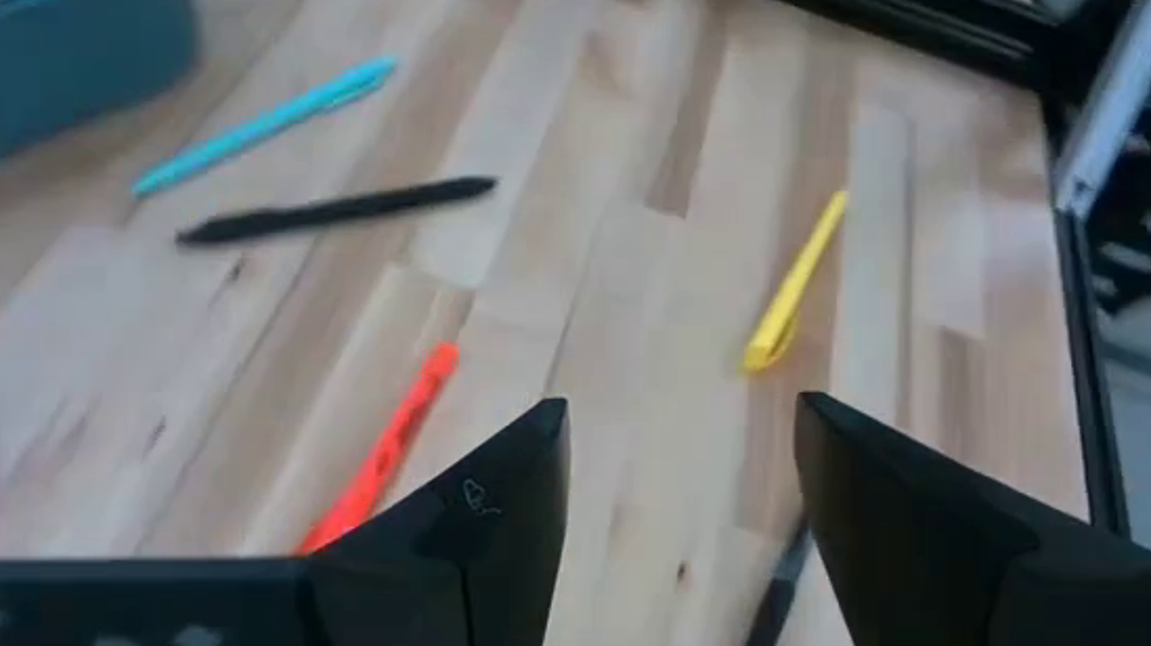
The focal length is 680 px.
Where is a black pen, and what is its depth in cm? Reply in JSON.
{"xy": [248, 225], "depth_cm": 30.7}
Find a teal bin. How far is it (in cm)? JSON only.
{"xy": [57, 55], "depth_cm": 27.5}
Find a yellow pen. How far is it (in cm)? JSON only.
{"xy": [774, 332], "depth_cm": 33.3}
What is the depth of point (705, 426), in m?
0.312
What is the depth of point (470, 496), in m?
0.071
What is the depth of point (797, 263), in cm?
36.2
